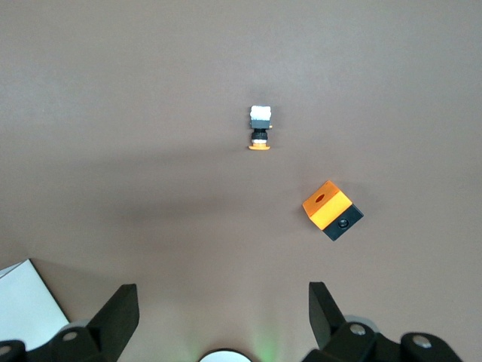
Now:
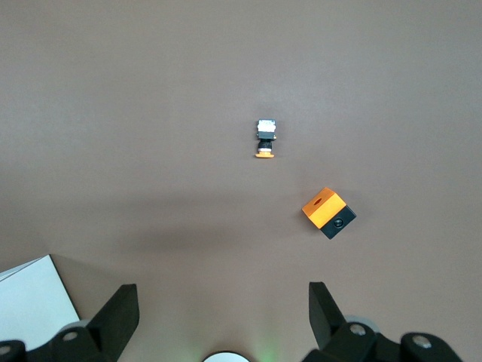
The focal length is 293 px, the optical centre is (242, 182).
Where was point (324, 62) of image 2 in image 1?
[329, 34]
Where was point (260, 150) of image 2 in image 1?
[254, 142]
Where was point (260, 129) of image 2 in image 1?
[253, 117]
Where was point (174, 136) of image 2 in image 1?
[155, 127]
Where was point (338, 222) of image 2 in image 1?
[343, 223]
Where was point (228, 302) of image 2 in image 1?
[224, 302]
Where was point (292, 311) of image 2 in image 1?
[292, 310]
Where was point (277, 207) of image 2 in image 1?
[275, 203]
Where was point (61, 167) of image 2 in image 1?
[31, 166]
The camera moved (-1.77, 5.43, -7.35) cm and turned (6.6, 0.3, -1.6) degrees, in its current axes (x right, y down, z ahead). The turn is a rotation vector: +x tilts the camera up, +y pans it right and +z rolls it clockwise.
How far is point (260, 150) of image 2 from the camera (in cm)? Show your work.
Same point in image 1: (254, 142)
Lens distortion: small
Without the rotation = (254, 142) rotated by (-6.6, -0.3, 1.6) degrees = (253, 176)
Disparity in y = 176 - 150 = 26 px
Pixels from centre = 176 - 182 = -6 px
Depth = (focal length * move down - pixels from centre * move ahead) / disparity = (293 * 5.43 - (-6) * (-7.35)) / 26 = (1590.99 - 44.1) / 26 = 1546.89 / 26 = 59.5 cm
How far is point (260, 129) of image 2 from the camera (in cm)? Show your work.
Same point in image 1: (253, 117)
Lens distortion: small
Without the rotation = (253, 117) rotated by (-6.6, -0.3, 1.6) degrees = (253, 152)
Disparity in y = 152 - 129 = 23 px
Pixels from centre = 152 - 182 = -30 px
Depth = (focal length * move down - pixels from centre * move ahead) / disparity = (293 * 5.43 - (-30) * (-7.35)) / 23 = (1590.99 - 220.5) / 23 = 1370.49 / 23 = 59.6 cm
